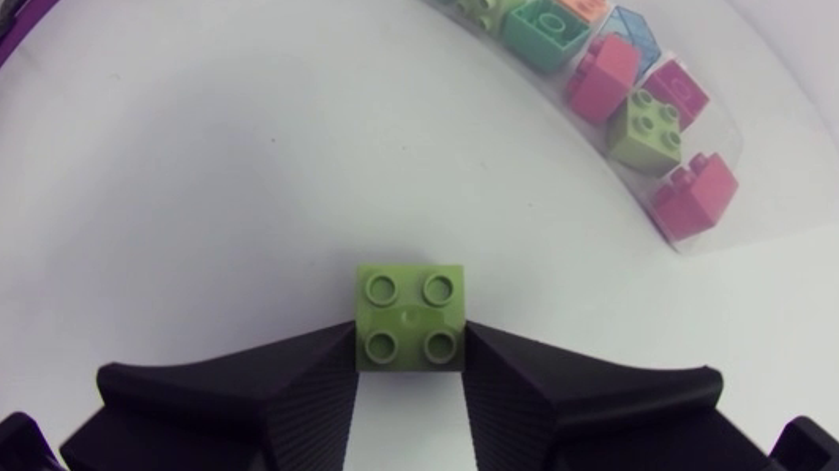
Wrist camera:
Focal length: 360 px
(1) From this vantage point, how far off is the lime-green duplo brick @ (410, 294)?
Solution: 0.098 metres
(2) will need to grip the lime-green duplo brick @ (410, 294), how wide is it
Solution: 0.030 metres
